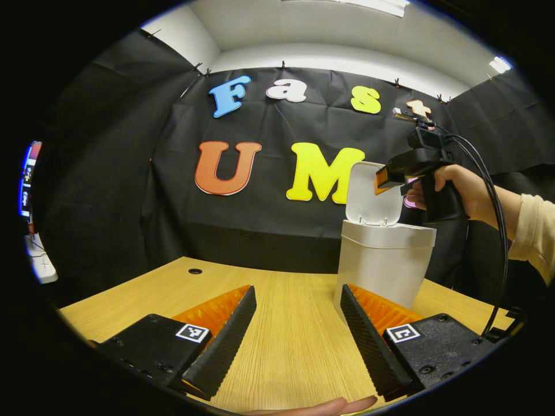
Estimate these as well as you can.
Prompt: What's the camera's distance to the lid at column 365, row 196? In centimetres, please. Just the number.
Response: 46.0

Prompt: What's the depth to the wooden desktop at column 287, row 346? In centimetres, please. Just the number.
Response: 25.8

Prompt: For this image, determine the depth of pixel column 208, row 201. In centimetres, please. Just the number.
Response: 75.1

Prompt: Quick one: depth of pixel column 447, row 267? In centimetres, please. Just the number.
Response: 60.6

Prompt: Please give distance of the wooden desktop at column 287, row 346 from pixel column 274, row 274. In centimetres, please. Just the number.
Response: 39.8

Prompt: does pixel column 326, row 189 exceed 200 centimetres in distance from the camera
Response: no

Prompt: Estimate the distance from the camera to pixel column 241, row 204. In centimetres, please. Just the number.
Response: 75.6

Prompt: In this picture, how far from the camera is pixel column 236, row 84? In centimetres, please. Just the number.
Response: 80.4

